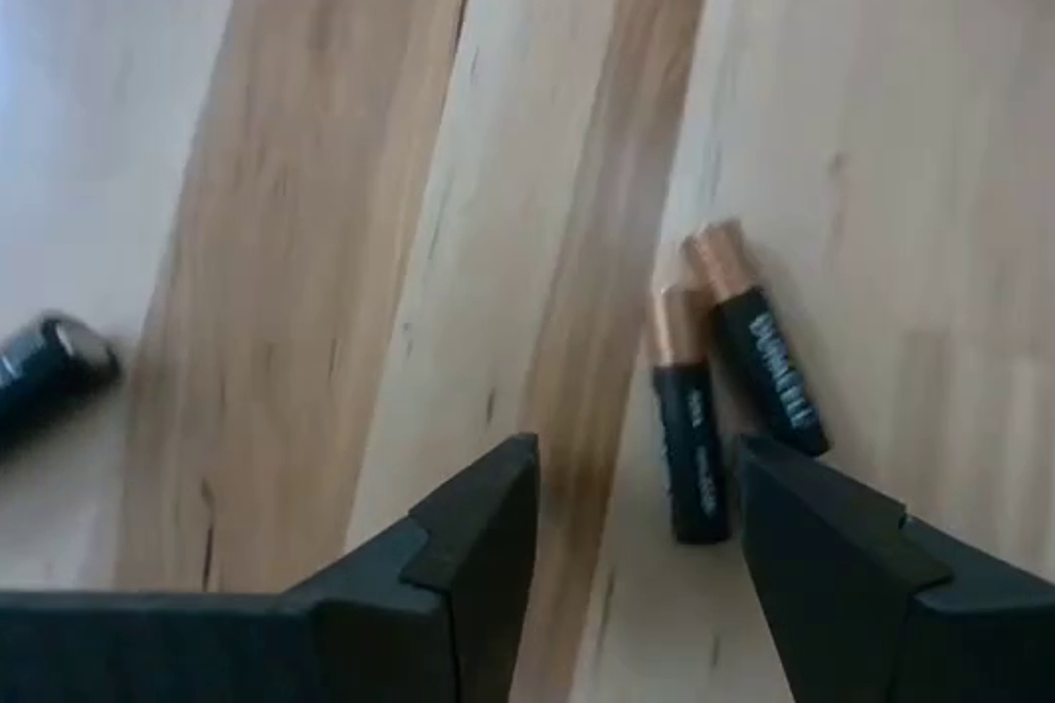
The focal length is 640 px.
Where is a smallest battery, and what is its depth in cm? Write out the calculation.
Position in the image: (675, 343)
Edges: (669, 287), (704, 543)
Size in the image = √((704 - 669)² + (543 - 287)²) = 258 px
True size ≈ 4.3 cm
Distance = focal length × true size / size in the image = 640 × 4.3 / 258 = 10.7 cm
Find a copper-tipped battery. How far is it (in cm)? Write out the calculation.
Position in the image: (755, 349)
Edges: (723, 356), (782, 332)
Size in the image = √((782 - 723)² + (356 - 332)²) = 64 px
True size ≈ 1.0 cm
Distance = focal length × true size / size in the image = 640 × 1.0 / 64 = 10.0 cm
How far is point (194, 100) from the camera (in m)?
0.116
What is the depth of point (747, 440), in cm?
10.1
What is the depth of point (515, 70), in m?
0.118
